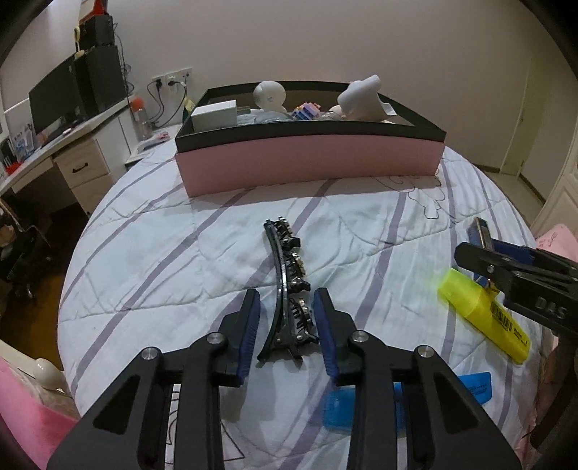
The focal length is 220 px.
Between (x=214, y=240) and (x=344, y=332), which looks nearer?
(x=344, y=332)

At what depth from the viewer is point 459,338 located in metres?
0.095

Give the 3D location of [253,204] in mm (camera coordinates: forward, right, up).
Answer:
(178, -24, 27)

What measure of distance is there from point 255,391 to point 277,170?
0.543 ft

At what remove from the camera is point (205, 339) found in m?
0.074

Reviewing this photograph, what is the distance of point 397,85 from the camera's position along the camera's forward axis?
1128 mm

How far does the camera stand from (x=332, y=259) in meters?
0.140

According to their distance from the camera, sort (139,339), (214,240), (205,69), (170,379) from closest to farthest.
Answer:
(170,379) → (139,339) → (214,240) → (205,69)

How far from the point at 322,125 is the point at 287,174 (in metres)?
0.053

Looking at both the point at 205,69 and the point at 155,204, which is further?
the point at 205,69

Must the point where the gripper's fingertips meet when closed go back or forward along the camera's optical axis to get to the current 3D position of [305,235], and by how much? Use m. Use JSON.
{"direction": "forward", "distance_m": 0.023}

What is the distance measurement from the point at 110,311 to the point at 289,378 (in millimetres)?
121

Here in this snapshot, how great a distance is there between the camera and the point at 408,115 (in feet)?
0.767

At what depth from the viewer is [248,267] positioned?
0.136m

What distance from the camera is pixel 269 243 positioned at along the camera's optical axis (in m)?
0.149

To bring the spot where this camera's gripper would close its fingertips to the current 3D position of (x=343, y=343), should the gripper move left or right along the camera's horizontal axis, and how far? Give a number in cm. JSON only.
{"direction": "right", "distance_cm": 2.2}

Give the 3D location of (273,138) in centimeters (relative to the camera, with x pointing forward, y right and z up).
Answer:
(16.6, -0.8, 7.9)

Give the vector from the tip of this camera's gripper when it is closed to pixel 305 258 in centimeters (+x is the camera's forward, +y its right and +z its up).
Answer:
(1.0, 1.4, 2.2)

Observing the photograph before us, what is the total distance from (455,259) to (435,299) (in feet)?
0.124

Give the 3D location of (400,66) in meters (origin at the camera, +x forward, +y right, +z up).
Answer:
(1.013, 0.794, 1.165)

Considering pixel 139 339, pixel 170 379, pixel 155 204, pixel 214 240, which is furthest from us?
pixel 155 204

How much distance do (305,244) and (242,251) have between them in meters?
0.042

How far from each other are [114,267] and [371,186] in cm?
23.2

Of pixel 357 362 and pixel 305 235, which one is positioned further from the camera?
pixel 305 235

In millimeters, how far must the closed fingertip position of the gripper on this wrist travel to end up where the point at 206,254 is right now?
57

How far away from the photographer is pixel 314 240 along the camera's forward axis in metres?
0.151

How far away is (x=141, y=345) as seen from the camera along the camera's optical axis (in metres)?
0.097
